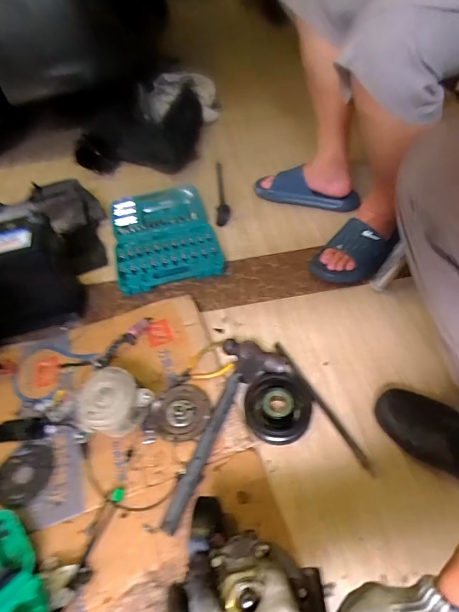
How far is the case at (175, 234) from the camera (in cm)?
99.2
